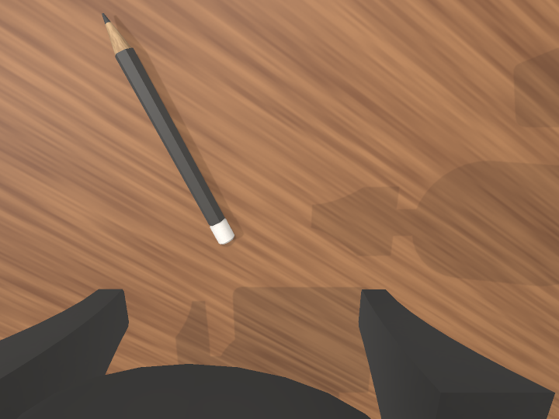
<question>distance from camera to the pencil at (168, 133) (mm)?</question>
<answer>173</answer>
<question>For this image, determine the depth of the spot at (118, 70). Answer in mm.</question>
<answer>172</answer>
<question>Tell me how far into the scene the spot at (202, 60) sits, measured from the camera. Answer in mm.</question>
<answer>172</answer>
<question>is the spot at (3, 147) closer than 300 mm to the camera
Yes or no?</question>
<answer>Yes</answer>
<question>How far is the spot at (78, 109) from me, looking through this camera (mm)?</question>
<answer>177</answer>
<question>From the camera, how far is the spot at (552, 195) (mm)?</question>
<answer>203</answer>
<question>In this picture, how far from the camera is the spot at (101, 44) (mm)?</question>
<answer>168</answer>
